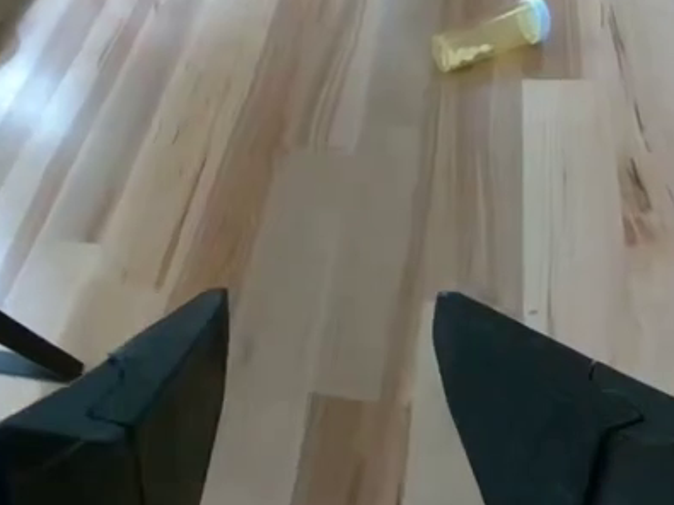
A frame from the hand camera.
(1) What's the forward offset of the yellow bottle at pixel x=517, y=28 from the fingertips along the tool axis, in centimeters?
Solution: Approx. 23.6 cm.
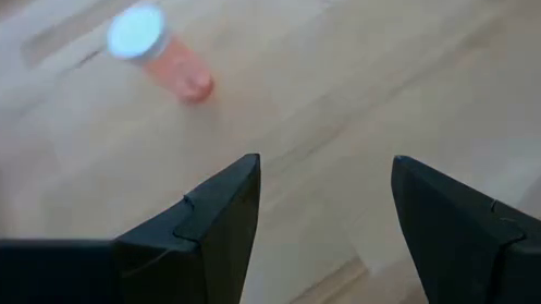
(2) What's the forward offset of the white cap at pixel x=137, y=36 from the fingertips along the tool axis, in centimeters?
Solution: Approx. 5.6 cm.
